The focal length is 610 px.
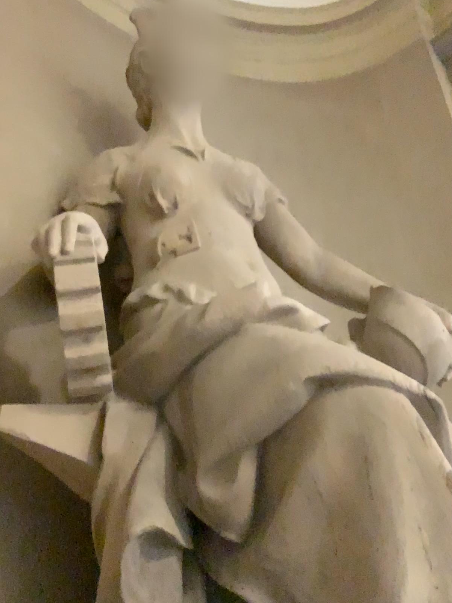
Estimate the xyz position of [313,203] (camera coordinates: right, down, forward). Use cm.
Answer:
(53, -60, 371)

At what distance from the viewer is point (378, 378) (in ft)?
4.58

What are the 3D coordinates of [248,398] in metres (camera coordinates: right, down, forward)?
(0.05, 0.24, 1.48)

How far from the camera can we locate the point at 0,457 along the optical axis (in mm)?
2005

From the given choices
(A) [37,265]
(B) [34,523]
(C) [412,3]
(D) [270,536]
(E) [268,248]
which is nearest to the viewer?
(D) [270,536]

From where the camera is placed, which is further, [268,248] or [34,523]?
[268,248]

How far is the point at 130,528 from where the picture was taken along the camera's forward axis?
144 centimetres

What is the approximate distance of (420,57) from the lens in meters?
3.88

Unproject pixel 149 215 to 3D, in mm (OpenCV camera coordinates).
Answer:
(-299, -339, 2390)

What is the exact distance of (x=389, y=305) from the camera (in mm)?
2109

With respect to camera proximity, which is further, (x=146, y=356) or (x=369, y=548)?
(x=146, y=356)

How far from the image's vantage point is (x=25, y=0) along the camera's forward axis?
117 inches

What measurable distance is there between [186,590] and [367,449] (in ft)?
1.96

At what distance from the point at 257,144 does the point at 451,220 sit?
1261mm

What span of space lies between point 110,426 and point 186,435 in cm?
23

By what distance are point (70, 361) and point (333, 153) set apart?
2709 mm

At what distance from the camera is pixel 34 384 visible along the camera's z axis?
2281 mm

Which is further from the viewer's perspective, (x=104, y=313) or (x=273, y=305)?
(x=104, y=313)

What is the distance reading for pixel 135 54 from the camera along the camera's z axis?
274 centimetres

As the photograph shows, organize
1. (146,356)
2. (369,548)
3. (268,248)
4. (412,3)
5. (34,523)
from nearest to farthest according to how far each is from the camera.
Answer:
(369,548)
(146,356)
(34,523)
(268,248)
(412,3)

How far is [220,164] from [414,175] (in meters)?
1.56

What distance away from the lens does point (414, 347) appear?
202cm

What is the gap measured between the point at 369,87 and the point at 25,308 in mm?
2791
